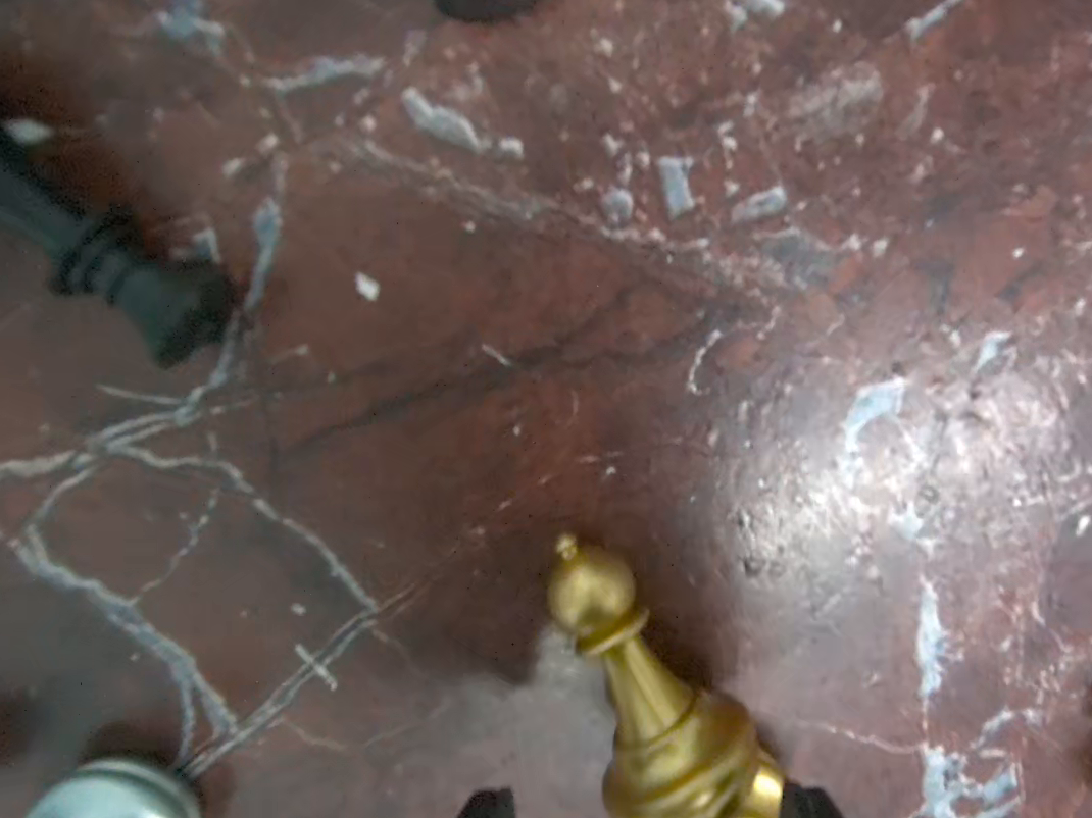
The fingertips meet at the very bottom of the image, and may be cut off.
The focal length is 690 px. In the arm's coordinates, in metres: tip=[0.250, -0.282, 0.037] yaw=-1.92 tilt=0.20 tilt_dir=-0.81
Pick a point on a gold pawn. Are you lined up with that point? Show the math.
Gold pawn: pixel (691, 774)
Where the gripper would land: (642, 782)
Error right in the image: about 0.008 m
Error up in the image: about 0.001 m
Image right, in the arm's axes = (cos(yaw), sin(yaw)) = (cos(-1.92), sin(-1.92)) = (-0.342, -0.940)
Image up, in the arm's axes = (-sin(yaw), cos(yaw)) = (0.940, -0.342)
Move = error right * image right + error up * image up = 0.008 * (-0.342, -0.940) + 0.001 * (0.940, -0.342) = (-0.002, -0.008) m
Target = tip + move = (0.250, -0.282) + (-0.002, -0.008) = (0.248, -0.290) m
Length of the move = sqrt((-0.002)^2 + (-0.008)^2) = 0.008 m
Lined up (within 0.02 m)? 0.008 < 0.02, so yes
